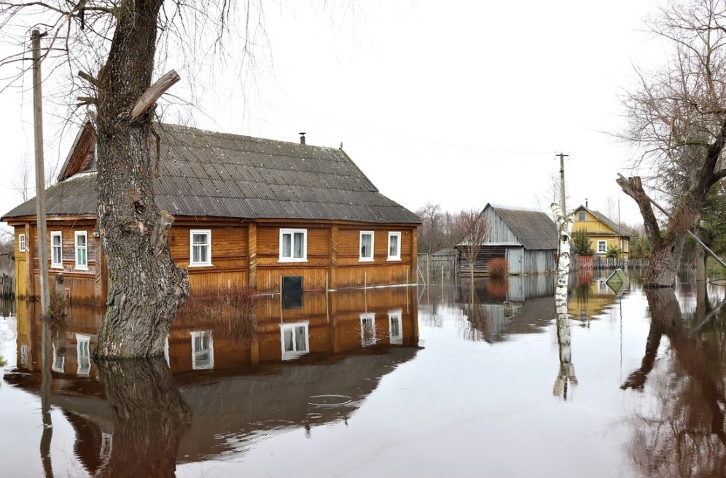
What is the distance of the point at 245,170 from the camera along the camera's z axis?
25.0m

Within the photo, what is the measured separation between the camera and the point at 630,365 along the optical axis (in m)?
10.6

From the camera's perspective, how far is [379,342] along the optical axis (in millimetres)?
13058

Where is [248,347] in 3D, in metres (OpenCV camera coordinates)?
(-2.23, 2.11, 12.20)

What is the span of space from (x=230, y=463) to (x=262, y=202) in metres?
18.1

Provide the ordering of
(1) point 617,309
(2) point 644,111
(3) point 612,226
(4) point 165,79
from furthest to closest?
(3) point 612,226 > (2) point 644,111 > (1) point 617,309 > (4) point 165,79

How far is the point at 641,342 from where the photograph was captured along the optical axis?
1302 centimetres

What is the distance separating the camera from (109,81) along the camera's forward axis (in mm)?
10053

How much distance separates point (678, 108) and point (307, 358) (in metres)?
18.2

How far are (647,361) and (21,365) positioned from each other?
420 inches

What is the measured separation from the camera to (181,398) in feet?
27.0

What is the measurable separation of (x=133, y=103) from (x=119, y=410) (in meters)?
5.01

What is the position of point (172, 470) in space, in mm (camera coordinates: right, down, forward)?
(-1707, 2073, 5593)

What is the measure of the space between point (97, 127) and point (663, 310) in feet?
53.5

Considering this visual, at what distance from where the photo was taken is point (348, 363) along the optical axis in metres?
10.7

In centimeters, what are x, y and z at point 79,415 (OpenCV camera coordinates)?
(-338, 211, 742)

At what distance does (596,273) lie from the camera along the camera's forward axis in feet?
151

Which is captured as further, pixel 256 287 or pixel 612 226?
pixel 612 226

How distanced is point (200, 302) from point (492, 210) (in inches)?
1042

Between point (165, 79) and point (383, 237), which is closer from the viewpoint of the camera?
point (165, 79)

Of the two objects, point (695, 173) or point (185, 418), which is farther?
point (695, 173)

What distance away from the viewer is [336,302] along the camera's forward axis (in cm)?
2105

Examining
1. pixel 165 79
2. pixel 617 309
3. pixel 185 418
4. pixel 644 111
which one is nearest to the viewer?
pixel 185 418
